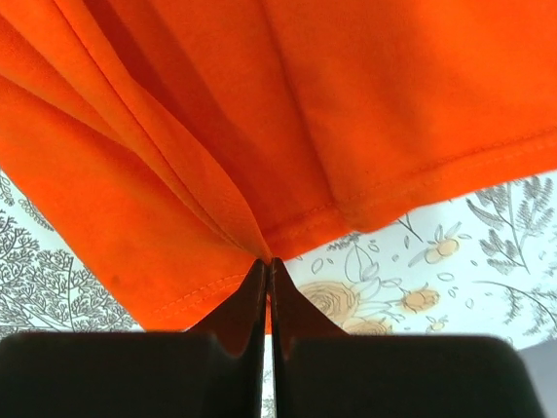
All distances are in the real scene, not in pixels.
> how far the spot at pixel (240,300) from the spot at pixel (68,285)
About 4.9 inches apart.
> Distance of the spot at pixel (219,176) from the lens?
Roughly 5.6 inches from the viewpoint.
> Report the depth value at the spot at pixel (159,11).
The camera is 4.6 inches from the spot at pixel (159,11).
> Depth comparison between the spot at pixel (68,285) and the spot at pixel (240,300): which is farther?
The spot at pixel (68,285) is the farther one.
